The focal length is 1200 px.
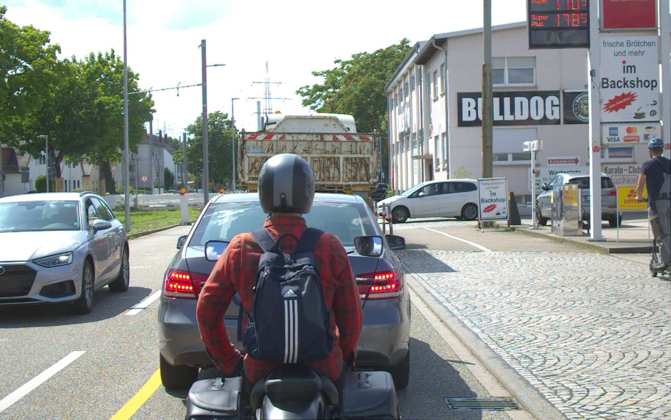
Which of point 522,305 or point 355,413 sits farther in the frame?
point 522,305

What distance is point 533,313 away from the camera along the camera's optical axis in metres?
13.8

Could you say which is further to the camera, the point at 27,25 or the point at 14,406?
the point at 27,25

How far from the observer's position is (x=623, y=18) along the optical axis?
25.5 metres

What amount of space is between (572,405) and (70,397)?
3592 mm

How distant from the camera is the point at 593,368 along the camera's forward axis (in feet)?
32.3

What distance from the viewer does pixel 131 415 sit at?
8407 millimetres

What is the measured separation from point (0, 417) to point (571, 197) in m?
28.0

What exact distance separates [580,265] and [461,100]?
2932 centimetres

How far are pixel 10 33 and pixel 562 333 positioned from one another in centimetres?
4999

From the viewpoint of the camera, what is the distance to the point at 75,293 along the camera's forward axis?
47.0 ft

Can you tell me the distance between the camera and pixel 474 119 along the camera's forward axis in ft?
163

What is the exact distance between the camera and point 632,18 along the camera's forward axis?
25454 mm

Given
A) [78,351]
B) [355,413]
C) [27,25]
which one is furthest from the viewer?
[27,25]

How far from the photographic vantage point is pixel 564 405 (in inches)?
326

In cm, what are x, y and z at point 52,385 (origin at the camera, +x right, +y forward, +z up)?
(-219, 932, -139)

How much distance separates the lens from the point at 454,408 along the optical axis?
8.54 metres

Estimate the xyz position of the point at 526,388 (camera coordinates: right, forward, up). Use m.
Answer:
(1.46, 9.08, -1.37)

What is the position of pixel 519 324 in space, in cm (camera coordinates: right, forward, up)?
(201, 1292, -127)

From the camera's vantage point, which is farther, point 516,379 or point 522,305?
point 522,305

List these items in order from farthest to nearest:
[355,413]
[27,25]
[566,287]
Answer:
[27,25]
[566,287]
[355,413]

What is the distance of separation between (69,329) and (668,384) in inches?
268

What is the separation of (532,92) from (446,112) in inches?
252
